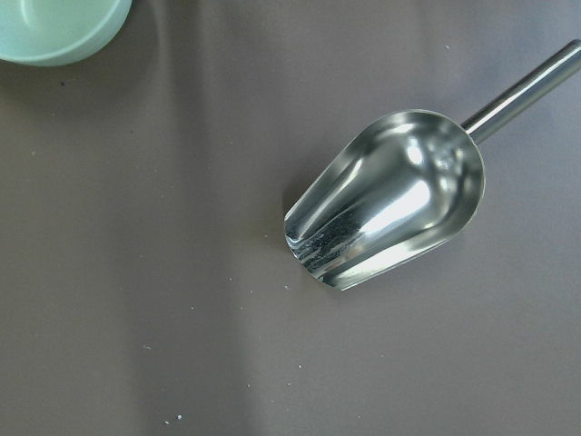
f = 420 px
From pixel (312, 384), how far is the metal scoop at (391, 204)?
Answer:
154 mm
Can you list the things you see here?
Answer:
Metal scoop, pale green round object, grey surface
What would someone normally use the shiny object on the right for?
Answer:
It is normally used for scooping up loose dry goods or ice.
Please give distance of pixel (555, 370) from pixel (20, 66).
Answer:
483 mm
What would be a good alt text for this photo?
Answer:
A shiny metal scoop lies on a plain grey surface, with part of a pale green rounded item in the corner.
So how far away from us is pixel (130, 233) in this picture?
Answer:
327 mm
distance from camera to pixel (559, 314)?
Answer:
331 mm
